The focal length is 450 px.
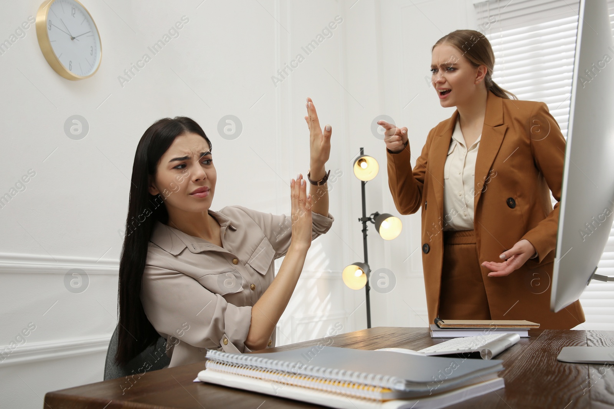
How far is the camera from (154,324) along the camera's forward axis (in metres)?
1.14

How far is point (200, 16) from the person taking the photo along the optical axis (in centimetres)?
259

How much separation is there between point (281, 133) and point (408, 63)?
4.70 feet

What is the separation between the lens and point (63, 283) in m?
1.72

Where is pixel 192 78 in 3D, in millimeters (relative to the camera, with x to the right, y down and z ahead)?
(-632, -696, 2473)

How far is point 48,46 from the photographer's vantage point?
5.69 ft

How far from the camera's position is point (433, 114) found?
147 inches

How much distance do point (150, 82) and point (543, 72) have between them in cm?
286

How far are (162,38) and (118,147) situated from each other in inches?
26.9

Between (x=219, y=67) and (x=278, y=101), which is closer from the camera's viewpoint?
(x=219, y=67)

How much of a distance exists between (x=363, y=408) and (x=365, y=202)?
3.52 meters

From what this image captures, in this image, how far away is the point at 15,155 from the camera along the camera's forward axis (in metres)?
1.61

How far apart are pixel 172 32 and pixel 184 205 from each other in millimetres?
1468

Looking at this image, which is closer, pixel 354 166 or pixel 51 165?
pixel 51 165

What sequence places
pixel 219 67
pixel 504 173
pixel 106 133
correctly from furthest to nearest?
pixel 219 67 → pixel 106 133 → pixel 504 173

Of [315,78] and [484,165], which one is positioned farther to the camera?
[315,78]

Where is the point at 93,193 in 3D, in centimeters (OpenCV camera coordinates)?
(-90, -5, 189)

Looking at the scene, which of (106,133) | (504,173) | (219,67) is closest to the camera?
(504,173)

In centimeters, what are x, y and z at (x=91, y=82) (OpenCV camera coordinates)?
(-92, -52, 192)

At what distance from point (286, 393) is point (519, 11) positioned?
3855mm

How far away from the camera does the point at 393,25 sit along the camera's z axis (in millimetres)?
4008

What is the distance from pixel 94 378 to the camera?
5.90 feet

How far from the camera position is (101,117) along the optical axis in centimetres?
195
